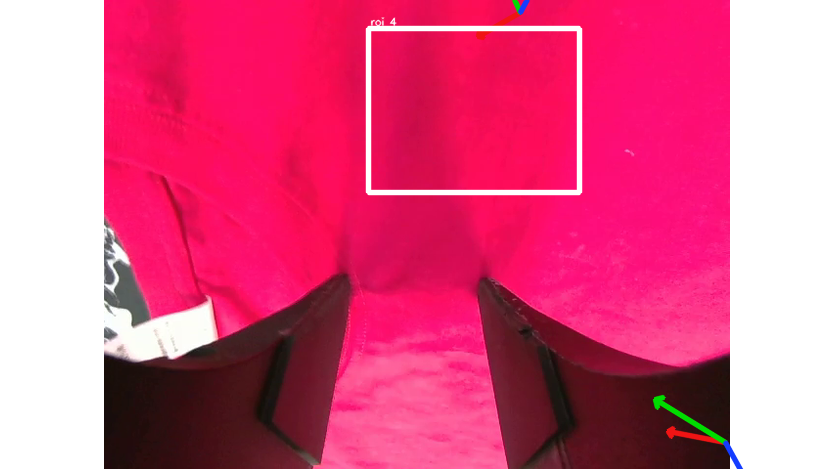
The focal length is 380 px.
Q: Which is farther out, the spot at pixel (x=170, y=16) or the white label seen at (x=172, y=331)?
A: The white label seen at (x=172, y=331)
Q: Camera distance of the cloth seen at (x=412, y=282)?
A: 14.4 cm
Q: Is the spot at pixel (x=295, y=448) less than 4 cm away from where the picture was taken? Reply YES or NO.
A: NO
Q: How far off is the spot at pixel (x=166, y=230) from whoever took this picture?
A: 14.0 cm
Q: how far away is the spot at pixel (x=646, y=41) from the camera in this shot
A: 10.3 cm
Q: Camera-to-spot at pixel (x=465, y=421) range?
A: 18.9 cm
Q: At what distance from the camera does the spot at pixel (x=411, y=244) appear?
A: 13.7 cm
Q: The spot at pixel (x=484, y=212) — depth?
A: 13.0 cm
